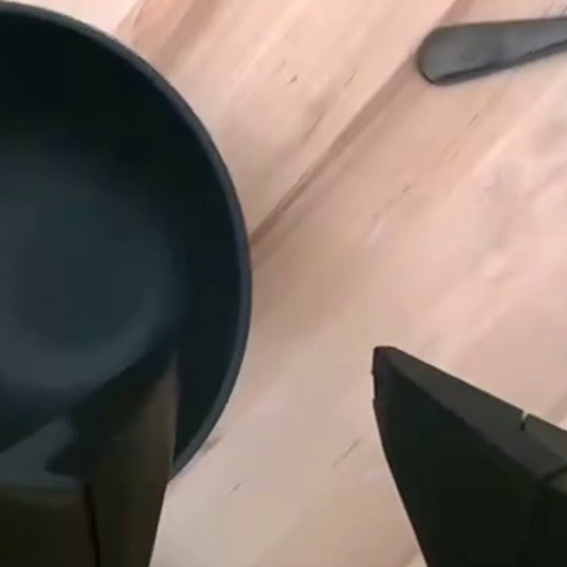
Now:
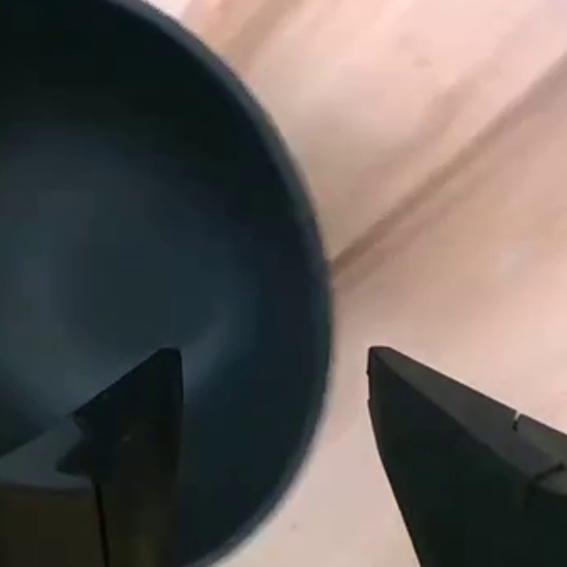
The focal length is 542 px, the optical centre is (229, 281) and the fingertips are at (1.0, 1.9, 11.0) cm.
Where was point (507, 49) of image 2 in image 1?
[354, 66]
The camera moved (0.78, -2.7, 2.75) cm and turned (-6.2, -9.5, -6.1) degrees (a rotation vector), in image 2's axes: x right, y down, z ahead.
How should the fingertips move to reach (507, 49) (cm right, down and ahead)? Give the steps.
Match in image 1: (354, 66)
Lens distortion: small
With the camera's turn undone = (354, 66) rotated by (6.2, 9.5, 6.1) degrees = (491, 1)
Disparity in y = 1 − 49 = -48 px
Pixels from centre = 1 − 281 = -280 px
Depth = (focal length × move down − pixels from centre × move ahead) / disparity = (542 × (-2.7) − (-280) × 2.75) / (-48) = (-1463.4 − (-770)) / (-48) = -693.4 / (-48) = 14.4 cm
Right of the camera ≈ 7.5 cm
Down from the camera ≈ -6.3 cm
Offset = (right, down, depth) − fingertips = (7.5, -6.3, 14.4) − (1.0, 1.9, 11.0) = (6.5, -8.2, 3.4) cm
Would the fingertips close on that exact spot? no
